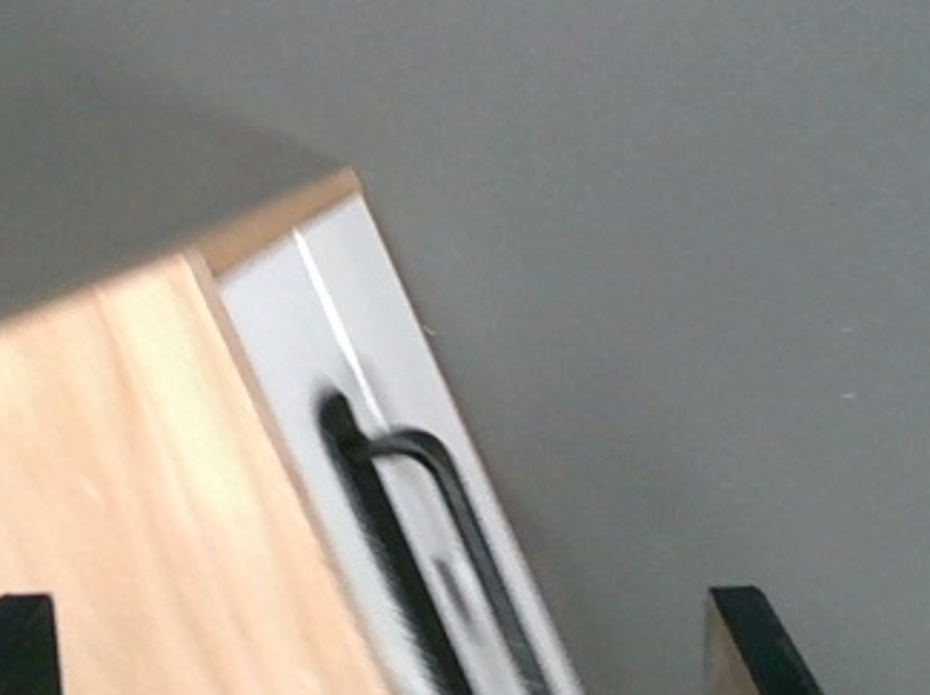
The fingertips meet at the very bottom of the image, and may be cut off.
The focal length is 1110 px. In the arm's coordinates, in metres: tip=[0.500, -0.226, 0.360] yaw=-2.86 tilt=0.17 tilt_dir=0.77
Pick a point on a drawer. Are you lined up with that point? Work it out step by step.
Drawer: pixel (393, 476)
Spot straight below the gripper: (551, 244)
Offset right in the image ≈ -0.048 m
Offset up in the image ≈ -0.062 m
Image right, in the arm's axes = (cos(yaw), sin(yaw)) = (cos(-2.86), sin(-2.86)) = (-0.961, -0.278)
Image up, in the arm's axes = (-sin(yaw), cos(yaw)) = (0.278, -0.961)
Move = offset right × image right + offset up × image up = -0.048 × (-0.961, -0.278) + (-0.062) × (0.278, -0.961) = (0.029, 0.073) m
Target = tip + move = (0.500, -0.226) + (0.029, 0.073) = (0.529, -0.153) m
Length of the move = √(0.029² + 0.073²) = 0.079 m
Lined up (within 0.02 m)? 0.079 ≥ 0.02, so no
